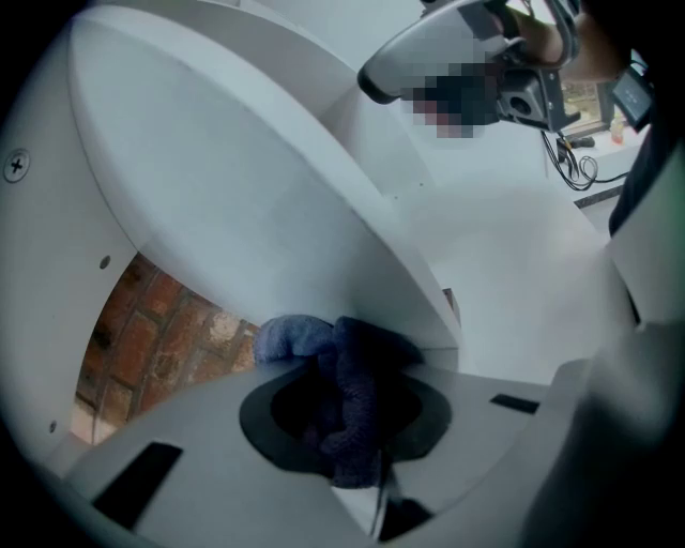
From the viewpoint of this photo, the point at <225, 314> is 24.0 centimeters away.
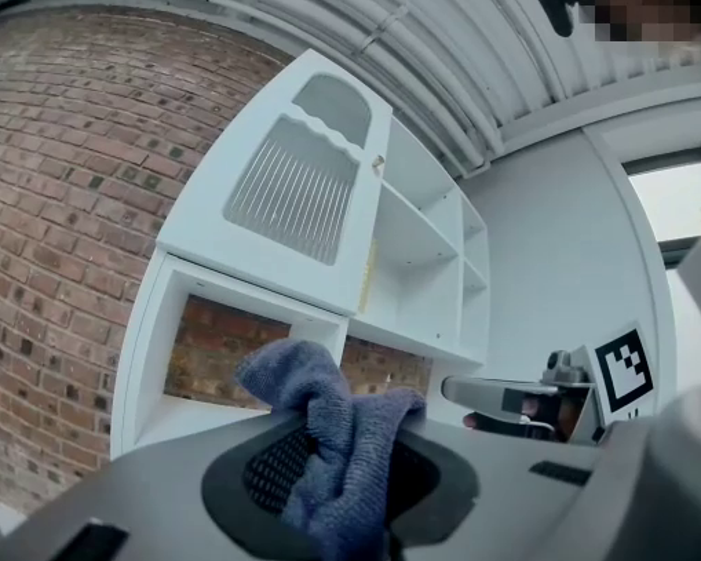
From the viewpoint of this photo, the point at <294, 276> is 28.3 centimeters away.
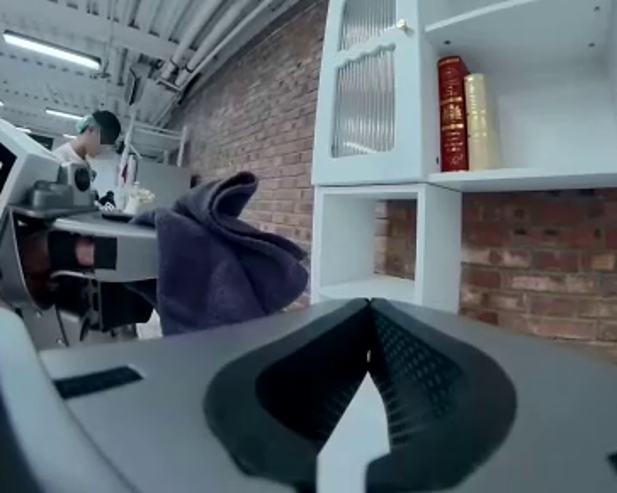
From the viewpoint of this photo, the cloth near <223, 254> is 17.2 centimeters away.
